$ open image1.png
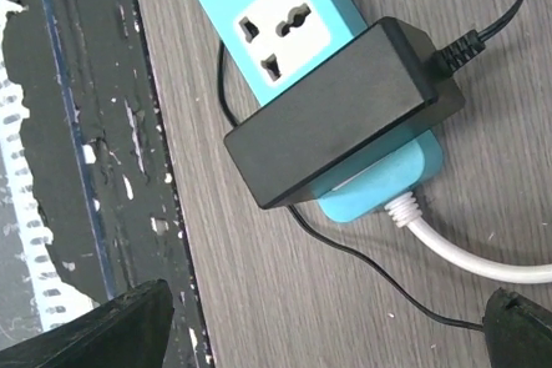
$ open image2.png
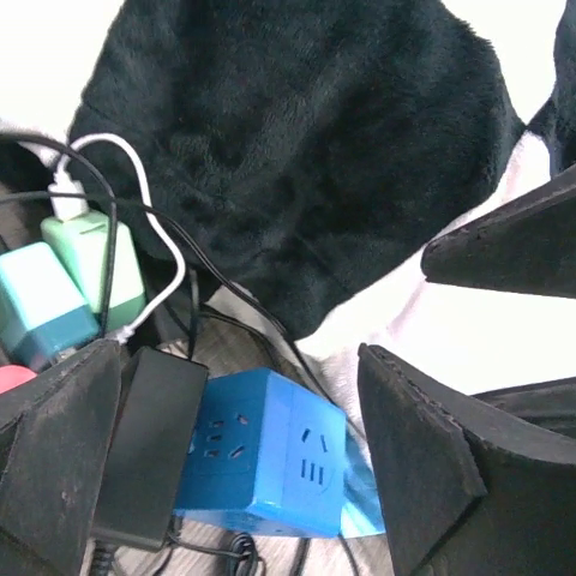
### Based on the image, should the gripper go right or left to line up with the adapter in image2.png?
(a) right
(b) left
b

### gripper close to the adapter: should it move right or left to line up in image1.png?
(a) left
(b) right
b

